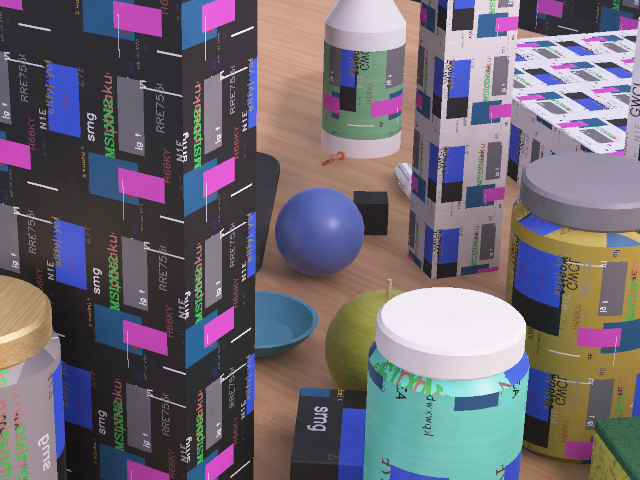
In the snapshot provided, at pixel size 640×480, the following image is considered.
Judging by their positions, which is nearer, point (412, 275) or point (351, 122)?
point (412, 275)

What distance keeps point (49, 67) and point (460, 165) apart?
0.37 metres

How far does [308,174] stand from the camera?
1122mm

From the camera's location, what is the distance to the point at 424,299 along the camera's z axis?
678mm

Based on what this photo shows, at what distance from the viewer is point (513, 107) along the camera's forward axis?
43.57 inches

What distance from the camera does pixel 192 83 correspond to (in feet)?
1.93

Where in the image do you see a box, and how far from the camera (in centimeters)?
[329,435], 73.3 centimeters

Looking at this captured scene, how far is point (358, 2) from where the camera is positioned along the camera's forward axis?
3.681 ft

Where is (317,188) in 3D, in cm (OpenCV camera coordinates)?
(-0.2, -3.2, 94.1)

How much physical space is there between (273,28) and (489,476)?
90.1 cm

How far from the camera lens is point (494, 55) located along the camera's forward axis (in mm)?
907

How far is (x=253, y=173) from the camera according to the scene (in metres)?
0.65

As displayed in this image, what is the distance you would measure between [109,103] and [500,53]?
36.5cm

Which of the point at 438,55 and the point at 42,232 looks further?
the point at 438,55

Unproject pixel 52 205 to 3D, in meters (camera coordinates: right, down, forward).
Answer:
(-0.114, -0.015, 0.640)

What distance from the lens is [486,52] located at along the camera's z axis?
0.91m

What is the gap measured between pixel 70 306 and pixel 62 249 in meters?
0.03

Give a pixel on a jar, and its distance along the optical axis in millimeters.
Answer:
[577,297], 714 millimeters

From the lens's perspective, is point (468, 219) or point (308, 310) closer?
point (308, 310)
